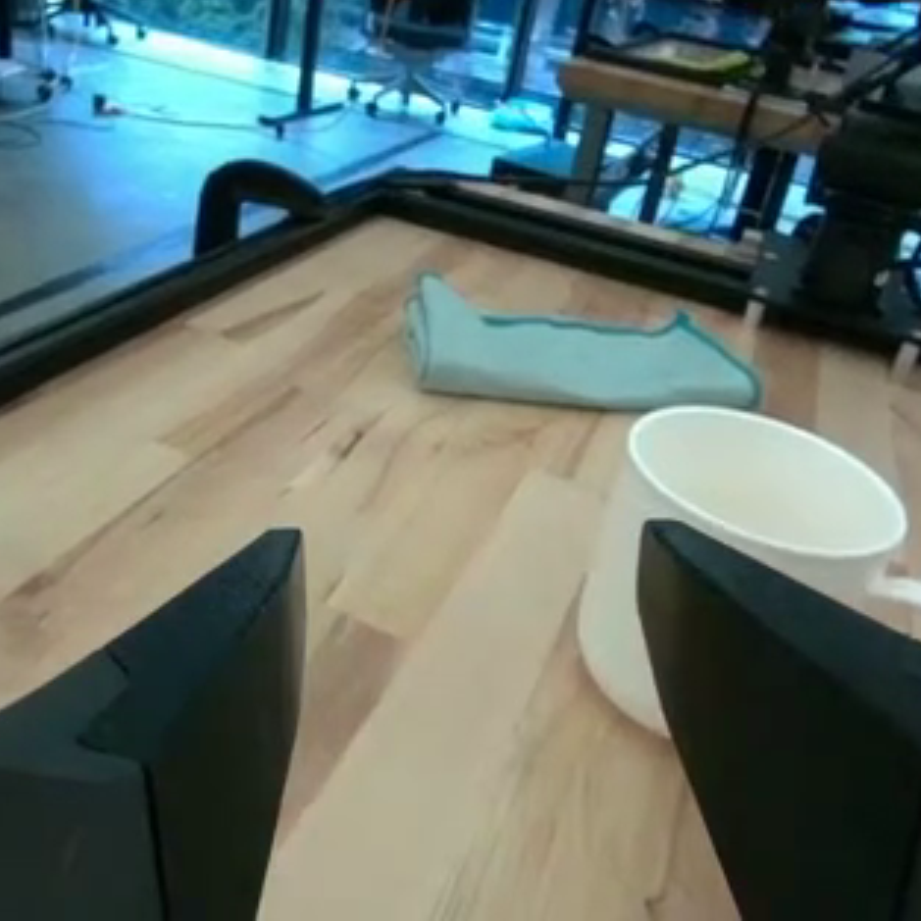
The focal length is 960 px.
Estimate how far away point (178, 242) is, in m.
2.901
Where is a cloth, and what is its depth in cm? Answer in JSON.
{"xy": [492, 357], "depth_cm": 53.4}
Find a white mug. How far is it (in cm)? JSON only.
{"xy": [728, 469], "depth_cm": 32.8}
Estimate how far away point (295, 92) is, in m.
4.626
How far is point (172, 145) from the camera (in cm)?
376.3
